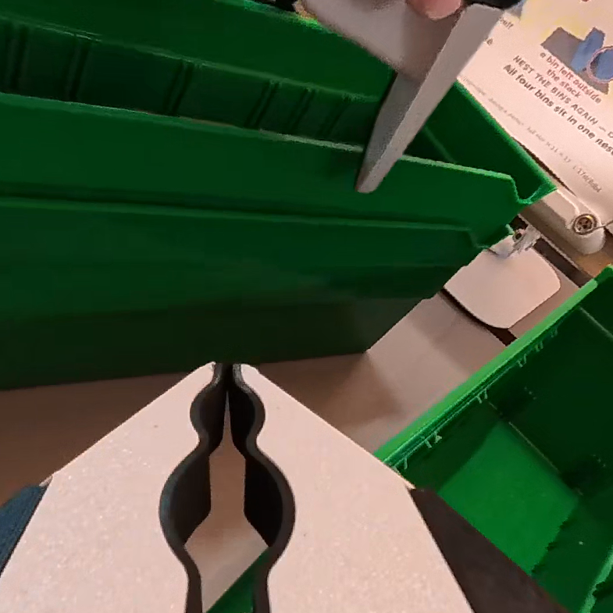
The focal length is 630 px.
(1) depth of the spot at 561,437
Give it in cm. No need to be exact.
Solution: 39 cm
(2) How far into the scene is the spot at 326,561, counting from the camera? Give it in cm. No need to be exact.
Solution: 8 cm
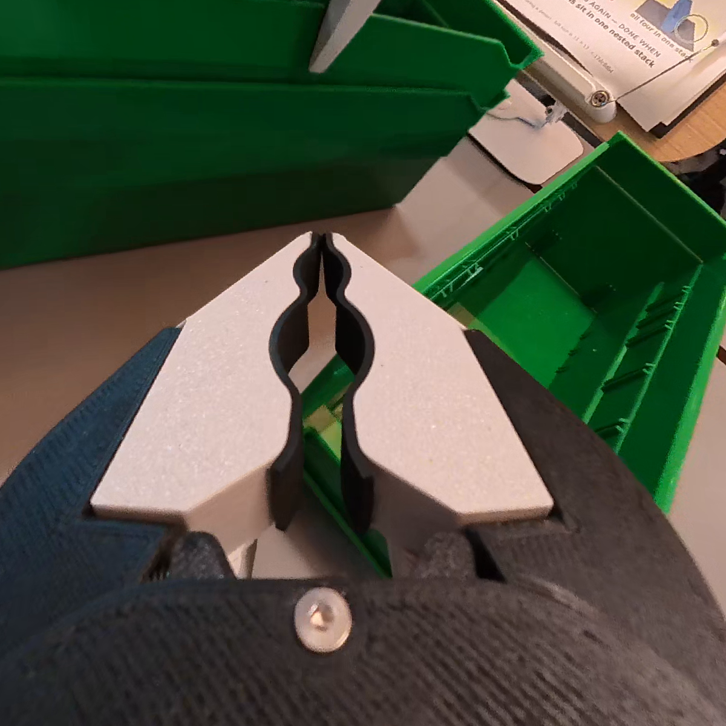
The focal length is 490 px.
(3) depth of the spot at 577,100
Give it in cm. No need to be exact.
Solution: 34 cm
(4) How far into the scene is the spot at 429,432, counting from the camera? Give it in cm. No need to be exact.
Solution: 8 cm
